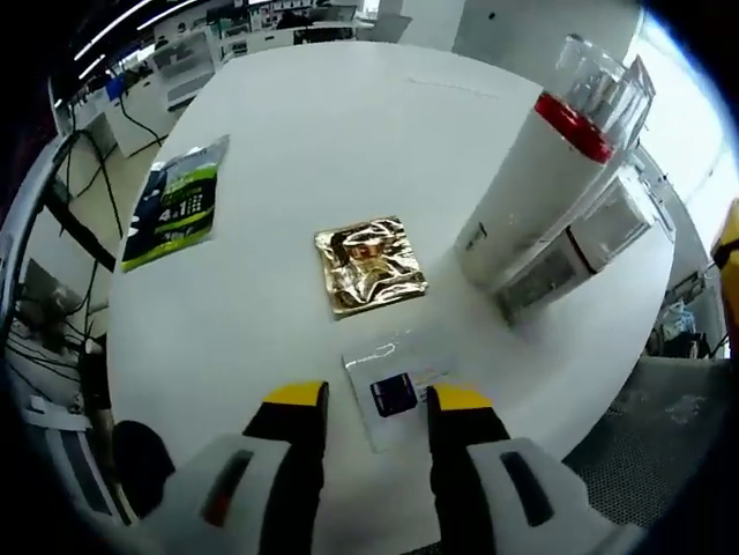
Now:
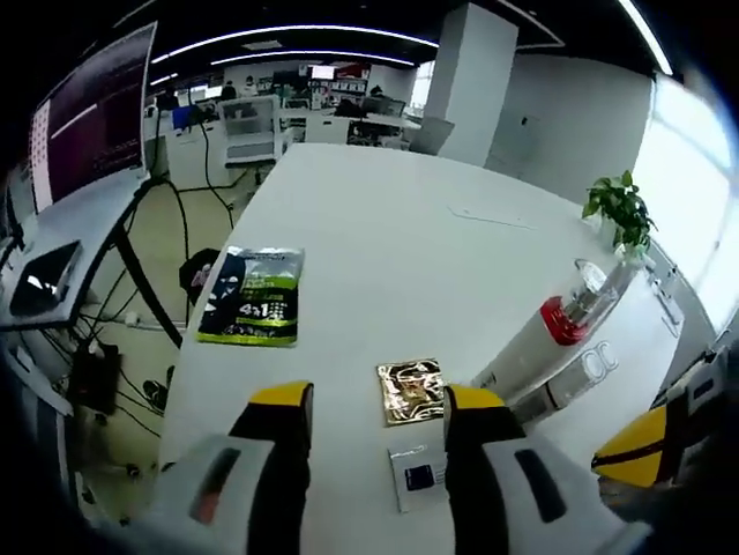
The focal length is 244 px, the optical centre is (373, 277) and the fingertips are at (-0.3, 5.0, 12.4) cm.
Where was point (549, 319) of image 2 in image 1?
[551, 115]
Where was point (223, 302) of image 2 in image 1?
[145, 219]
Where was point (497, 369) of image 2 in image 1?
[485, 219]
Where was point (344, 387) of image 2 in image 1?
[277, 276]
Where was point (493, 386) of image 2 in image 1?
[483, 244]
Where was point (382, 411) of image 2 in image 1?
[326, 296]
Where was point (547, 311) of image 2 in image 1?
[546, 105]
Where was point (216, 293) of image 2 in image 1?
[138, 214]
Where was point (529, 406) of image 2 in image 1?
[544, 270]
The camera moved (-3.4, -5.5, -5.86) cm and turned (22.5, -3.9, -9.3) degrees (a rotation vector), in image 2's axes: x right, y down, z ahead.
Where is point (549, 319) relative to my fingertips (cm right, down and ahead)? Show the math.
Same point in image 1: (551, 115)
Lens distortion: too large to triangulate
Estimated depth ≈ 13.5 cm
Right of the camera ≈ 12.1 cm
Down from the camera ≈ 2.9 cm
From the fingertips = (right, down, depth) - fingertips = (12.1, 2.9, 13.5) - (-0.3, 5.0, 12.4) = (12.4, -2.1, 1.1) cm
Would the fingertips close on that exact spot? no
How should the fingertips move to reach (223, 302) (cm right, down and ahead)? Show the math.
Same point in image 1: (145, 219)
Lens distortion: too large to triangulate
Estimated depth ≈ 25.0 cm
Right of the camera ≈ -17.9 cm
Down from the camera ≈ 2.9 cm
From the fingertips = (right, down, depth) - fingertips = (-17.9, 2.9, 25.0) - (-0.3, 5.0, 12.4) = (-17.6, -2.1, 12.6) cm
Would the fingertips close on that exact spot? no
